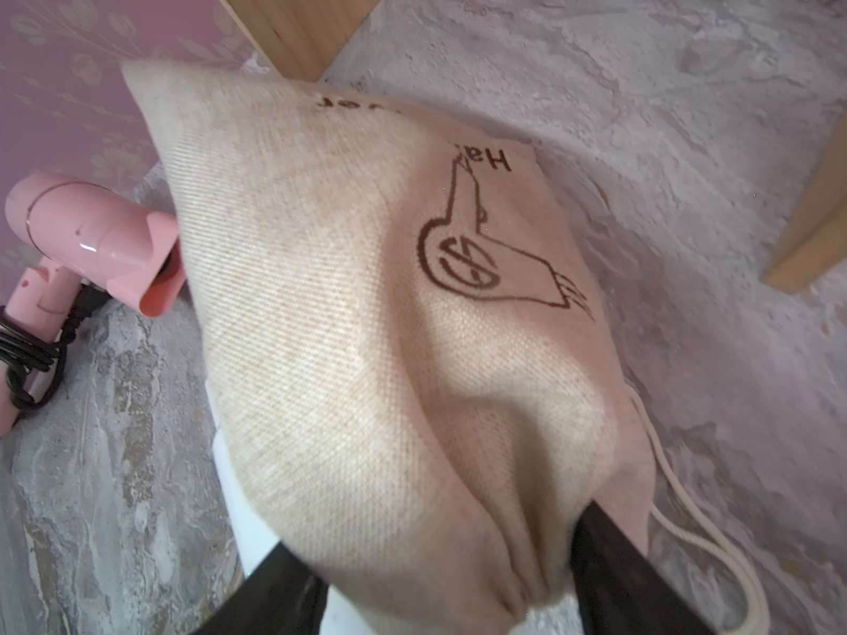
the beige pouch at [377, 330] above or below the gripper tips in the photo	above
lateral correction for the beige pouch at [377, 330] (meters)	0.015 left
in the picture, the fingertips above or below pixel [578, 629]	above
